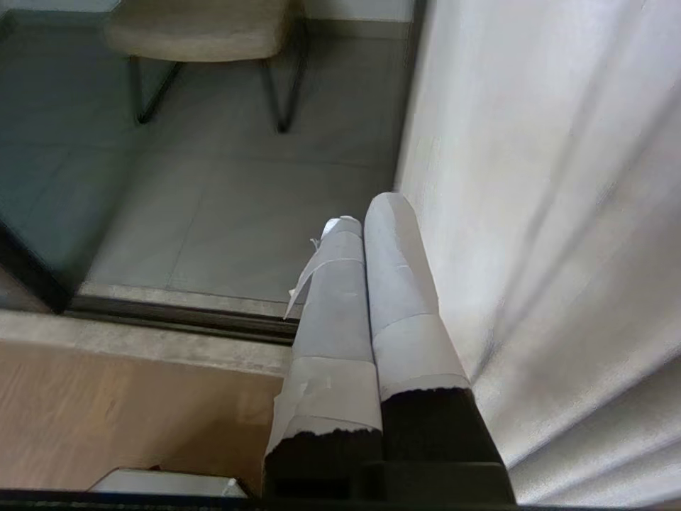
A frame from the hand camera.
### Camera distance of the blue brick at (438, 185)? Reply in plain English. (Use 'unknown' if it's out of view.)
unknown

